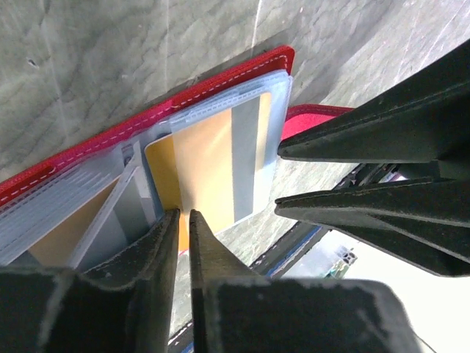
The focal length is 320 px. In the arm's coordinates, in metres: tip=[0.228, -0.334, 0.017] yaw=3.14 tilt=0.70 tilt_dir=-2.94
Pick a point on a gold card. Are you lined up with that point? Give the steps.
Gold card: pixel (201, 165)
Where the gripper would land, going straight down: (182, 215)
Gap right in the image ≈ 0.008 m
Gap up in the image ≈ 0.028 m
Image right, in the arm's axes = (cos(yaw), sin(yaw)) = (cos(3.14), sin(3.14)) = (-1.000, 0.002)
Image up, in the arm's axes = (-sin(yaw), cos(yaw)) = (-0.002, -1.000)
Move = gap right × image right + gap up × image up = 0.008 × (-1.000, 0.002) + 0.028 × (-0.002, -1.000) = (-0.008, -0.028) m
Target = tip + move = (0.228, -0.334) + (-0.008, -0.028) = (0.220, -0.362) m
Length of the move = √((-0.008)² + (-0.028)²) = 0.029 m
Lined up (within 0.02 m)? 0.029 ≥ 0.02, so no
